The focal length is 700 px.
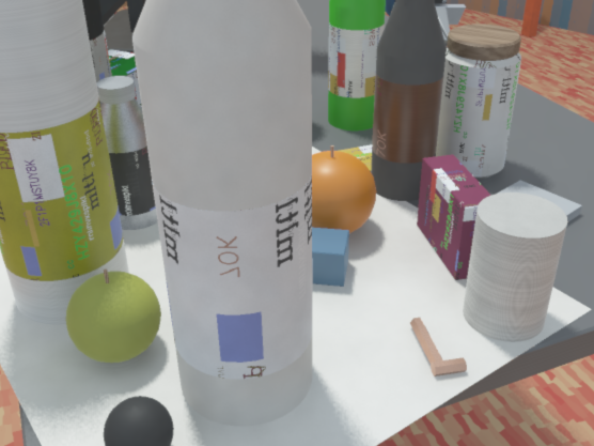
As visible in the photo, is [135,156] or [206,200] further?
[135,156]

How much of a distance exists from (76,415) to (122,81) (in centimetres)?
27.5

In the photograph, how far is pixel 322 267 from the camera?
21.27 inches

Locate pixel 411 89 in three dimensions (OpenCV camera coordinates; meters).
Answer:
(0.098, -0.114, 0.598)

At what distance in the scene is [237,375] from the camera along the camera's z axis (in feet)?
1.337

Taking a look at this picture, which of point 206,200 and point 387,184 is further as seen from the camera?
point 387,184

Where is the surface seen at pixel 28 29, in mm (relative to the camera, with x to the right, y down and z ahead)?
(-156, -112, 403)

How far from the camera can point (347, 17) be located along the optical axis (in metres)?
0.725

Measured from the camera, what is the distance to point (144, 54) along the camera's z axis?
32.1cm

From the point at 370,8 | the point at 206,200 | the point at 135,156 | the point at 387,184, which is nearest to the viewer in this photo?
the point at 206,200

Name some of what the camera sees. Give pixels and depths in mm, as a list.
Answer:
- bottle [127,152]: 581 mm
- ball [138,432]: 383 mm
- cylinder [513,265]: 458 mm
- hex key [434,352]: 471 mm

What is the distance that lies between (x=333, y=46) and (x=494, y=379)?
0.412m

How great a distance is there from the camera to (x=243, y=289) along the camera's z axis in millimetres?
374

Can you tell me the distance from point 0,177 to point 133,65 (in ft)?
1.174

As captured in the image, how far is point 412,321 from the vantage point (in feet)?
1.643

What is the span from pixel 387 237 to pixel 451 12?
1.051 feet

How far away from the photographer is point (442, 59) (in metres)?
0.597

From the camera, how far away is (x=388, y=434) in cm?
42.4
